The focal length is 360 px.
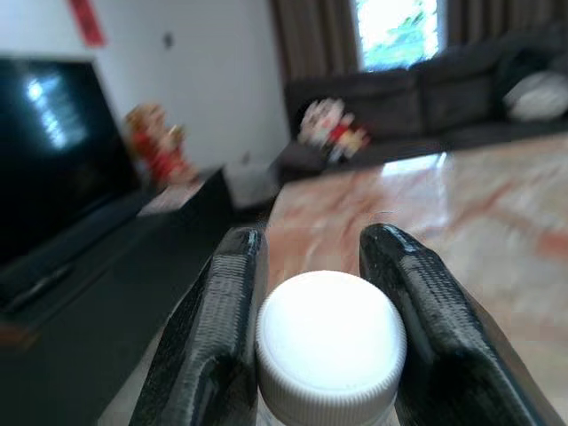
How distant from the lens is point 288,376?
60mm

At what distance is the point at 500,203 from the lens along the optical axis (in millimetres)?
512

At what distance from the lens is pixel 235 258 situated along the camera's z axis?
7.2 cm

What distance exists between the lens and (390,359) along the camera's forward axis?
6.1 centimetres

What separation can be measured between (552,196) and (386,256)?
1.790 feet

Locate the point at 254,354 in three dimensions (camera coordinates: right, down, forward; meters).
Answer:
(-0.006, 0.026, 0.064)

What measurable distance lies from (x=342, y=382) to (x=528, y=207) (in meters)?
0.531

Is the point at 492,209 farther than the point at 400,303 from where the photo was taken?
Yes

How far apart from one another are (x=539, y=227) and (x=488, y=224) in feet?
0.177

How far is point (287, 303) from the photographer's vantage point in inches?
2.76

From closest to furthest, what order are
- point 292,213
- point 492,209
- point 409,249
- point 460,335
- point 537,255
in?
point 460,335 → point 409,249 → point 537,255 → point 492,209 → point 292,213

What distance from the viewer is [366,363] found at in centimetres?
6.1

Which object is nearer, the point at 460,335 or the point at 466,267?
the point at 460,335

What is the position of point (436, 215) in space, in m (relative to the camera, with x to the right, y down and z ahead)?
(0.217, 0.007, 0.523)

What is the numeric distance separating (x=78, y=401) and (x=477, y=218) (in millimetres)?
976

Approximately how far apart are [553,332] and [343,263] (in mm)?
226

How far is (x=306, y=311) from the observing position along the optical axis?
6.9 centimetres

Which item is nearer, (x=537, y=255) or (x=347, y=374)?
(x=347, y=374)

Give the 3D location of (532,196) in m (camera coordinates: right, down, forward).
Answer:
(0.350, -0.019, 0.511)

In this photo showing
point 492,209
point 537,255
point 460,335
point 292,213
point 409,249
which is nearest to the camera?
point 460,335

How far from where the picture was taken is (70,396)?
86.0 centimetres

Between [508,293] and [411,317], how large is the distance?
339 mm

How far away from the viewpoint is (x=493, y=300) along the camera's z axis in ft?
1.100
